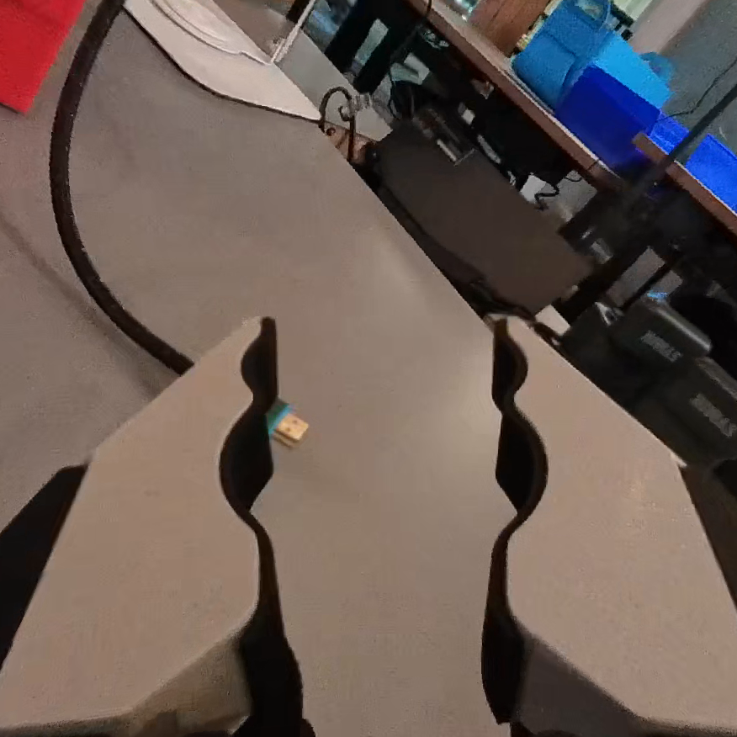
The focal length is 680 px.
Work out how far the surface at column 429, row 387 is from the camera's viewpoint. 388mm.
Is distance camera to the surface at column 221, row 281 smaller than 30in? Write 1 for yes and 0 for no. 1
